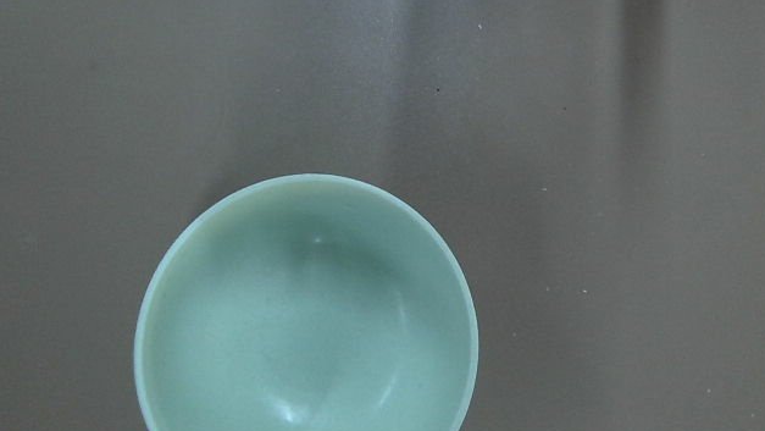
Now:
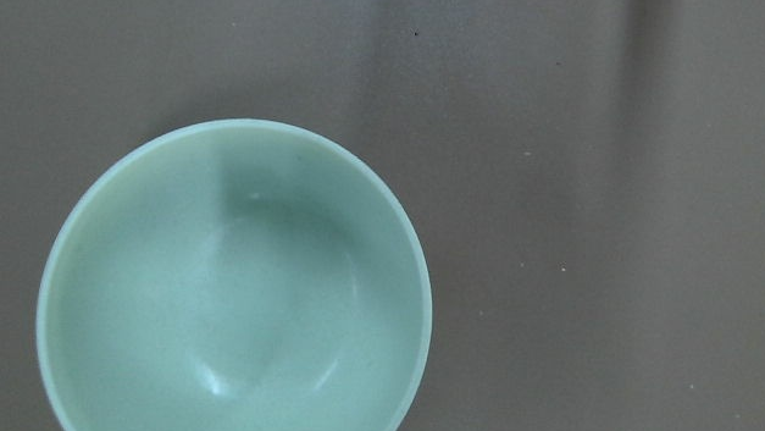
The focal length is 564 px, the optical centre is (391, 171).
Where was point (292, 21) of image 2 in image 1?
[329, 84]
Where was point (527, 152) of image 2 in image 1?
[544, 187]
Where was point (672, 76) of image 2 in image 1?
[666, 113]
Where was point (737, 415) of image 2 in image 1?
[752, 415]
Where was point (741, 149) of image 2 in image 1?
[733, 174]
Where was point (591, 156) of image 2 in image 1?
[600, 188]
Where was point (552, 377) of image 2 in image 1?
[582, 390]
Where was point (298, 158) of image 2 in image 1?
[349, 205]
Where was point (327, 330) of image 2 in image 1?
[378, 358]
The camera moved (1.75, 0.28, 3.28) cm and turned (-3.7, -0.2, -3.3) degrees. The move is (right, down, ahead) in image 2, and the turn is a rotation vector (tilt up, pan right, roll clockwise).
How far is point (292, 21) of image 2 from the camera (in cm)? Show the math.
Same point in image 1: (329, 84)
Lens distortion: small
Without the rotation = (329, 84) rotated by (3.7, 0.2, 3.3) degrees = (336, 43)
Parallax in x = 336 - 292 = 44 px
Pixels from centre = 336 - 391 = -55 px
Depth = (focal length * move right - pixels from centre * move ahead) / parallax = (564 * 1.75 - (-55) * 3.28) / 44 = (987 - (-180.4)) / 44 = 1167.4 / 44 = 26.5 cm
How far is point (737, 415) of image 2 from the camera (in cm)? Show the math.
Same point in image 1: (752, 415)
Lens distortion: small
Without the rotation = (752, 415) rotated by (3.7, 0.2, 3.3) degrees = (732, 393)
Parallax in y = 393 - 415 = -22 px
Pixels from centre = 393 - 171 = 222 px
Depth = (focal length * move down - pixels from centre * move ahead) / parallax = (564 * 0.28 - 222 * 3.28) / (-22) = (157.92 - 728.16) / (-22) = -570.24 / (-22) = 25.9 cm
